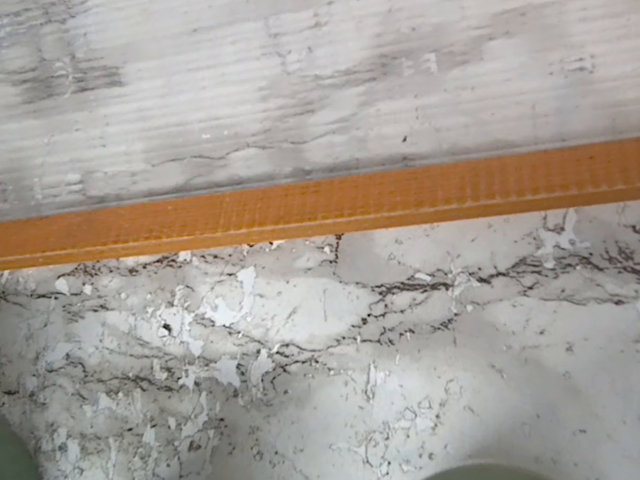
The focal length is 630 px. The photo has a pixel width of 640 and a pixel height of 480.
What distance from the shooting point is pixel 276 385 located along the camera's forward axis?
0.252 m

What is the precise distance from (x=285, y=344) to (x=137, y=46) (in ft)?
0.526

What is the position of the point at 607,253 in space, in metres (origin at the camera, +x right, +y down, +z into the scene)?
(0.106, 0.004, 0.222)

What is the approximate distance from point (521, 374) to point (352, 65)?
140mm

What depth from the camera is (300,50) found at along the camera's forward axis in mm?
284

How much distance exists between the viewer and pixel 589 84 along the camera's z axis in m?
0.237

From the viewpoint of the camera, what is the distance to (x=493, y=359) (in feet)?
0.744

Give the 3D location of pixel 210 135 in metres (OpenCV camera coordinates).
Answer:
(-0.048, -0.045, 0.288)

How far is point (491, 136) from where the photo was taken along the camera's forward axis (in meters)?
0.245

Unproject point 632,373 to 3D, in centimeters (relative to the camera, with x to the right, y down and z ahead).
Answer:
(10.8, 4.3, 21.0)

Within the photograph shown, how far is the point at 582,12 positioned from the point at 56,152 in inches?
9.75

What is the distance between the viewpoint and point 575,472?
0.686ft

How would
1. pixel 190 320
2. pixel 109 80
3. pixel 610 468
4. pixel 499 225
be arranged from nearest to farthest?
pixel 610 468 → pixel 499 225 → pixel 190 320 → pixel 109 80

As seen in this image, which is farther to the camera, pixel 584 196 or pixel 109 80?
pixel 109 80

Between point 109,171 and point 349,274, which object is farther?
point 109,171

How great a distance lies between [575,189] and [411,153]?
0.233 feet

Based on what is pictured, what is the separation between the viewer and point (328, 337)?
24.9 cm

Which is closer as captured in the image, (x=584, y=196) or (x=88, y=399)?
(x=584, y=196)

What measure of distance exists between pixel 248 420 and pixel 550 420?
4.50 inches

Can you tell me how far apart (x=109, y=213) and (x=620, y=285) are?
204 mm

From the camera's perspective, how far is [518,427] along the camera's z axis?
0.717 ft

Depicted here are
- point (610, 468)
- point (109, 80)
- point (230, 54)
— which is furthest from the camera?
point (109, 80)

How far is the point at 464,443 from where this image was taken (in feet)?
0.733
